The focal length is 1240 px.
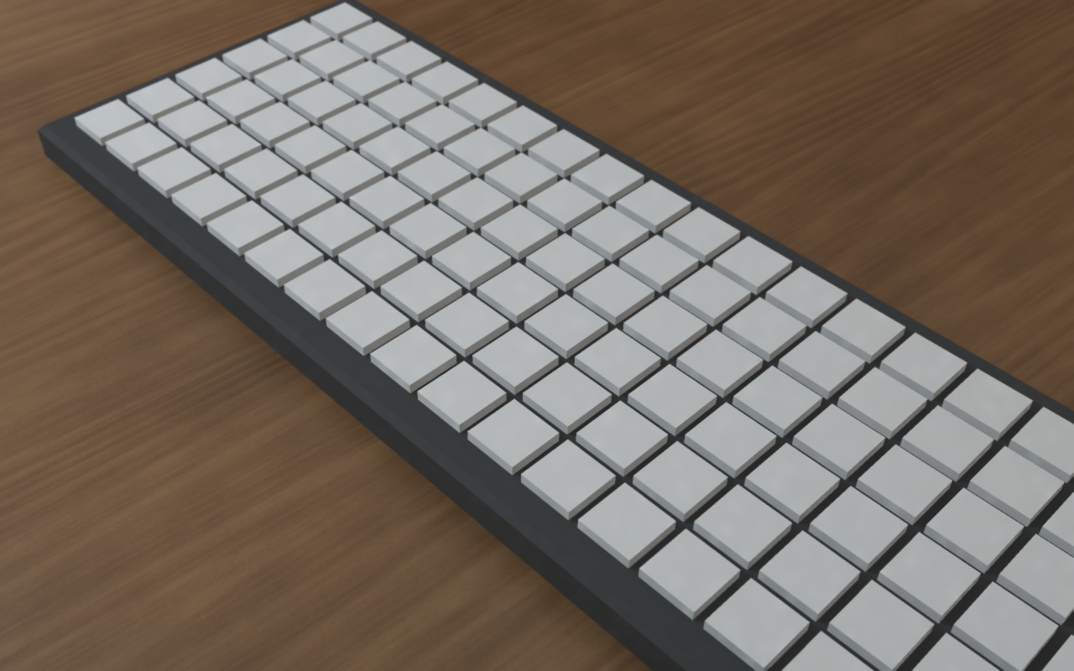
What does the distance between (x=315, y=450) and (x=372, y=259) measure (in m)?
0.06

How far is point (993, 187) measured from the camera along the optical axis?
0.41 metres

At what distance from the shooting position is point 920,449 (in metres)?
0.30

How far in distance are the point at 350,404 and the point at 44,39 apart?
23.9cm

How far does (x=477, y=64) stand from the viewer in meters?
0.46

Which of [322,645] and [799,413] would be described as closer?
[322,645]

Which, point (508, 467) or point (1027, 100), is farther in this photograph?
point (1027, 100)

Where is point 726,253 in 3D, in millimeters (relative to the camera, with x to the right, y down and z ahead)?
(55, -24, 357)

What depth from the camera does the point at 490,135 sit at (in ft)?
1.31

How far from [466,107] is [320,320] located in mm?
107

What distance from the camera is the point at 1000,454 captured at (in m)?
0.30

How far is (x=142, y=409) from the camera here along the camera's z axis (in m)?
0.33

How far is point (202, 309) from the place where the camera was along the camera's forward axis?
0.36 m

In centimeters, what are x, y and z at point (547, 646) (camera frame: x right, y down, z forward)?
(0.2, 7.1, 28.1)

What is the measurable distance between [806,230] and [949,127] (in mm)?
84

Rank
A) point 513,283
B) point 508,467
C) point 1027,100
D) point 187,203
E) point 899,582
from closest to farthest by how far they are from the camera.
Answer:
point 899,582 → point 508,467 → point 513,283 → point 187,203 → point 1027,100

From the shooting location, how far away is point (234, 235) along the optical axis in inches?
14.16
